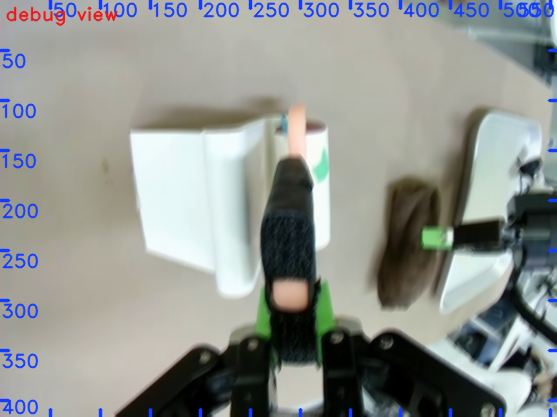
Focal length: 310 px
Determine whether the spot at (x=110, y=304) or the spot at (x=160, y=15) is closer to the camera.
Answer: The spot at (x=160, y=15)
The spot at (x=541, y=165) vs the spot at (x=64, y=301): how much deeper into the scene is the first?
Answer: About 5.1 cm
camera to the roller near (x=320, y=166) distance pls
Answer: About 22.9 cm
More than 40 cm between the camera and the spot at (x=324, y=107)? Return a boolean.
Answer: False
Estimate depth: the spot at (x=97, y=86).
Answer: About 19.2 cm
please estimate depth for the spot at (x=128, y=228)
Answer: About 24.7 cm
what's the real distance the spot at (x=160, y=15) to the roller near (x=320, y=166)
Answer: About 17.3 cm
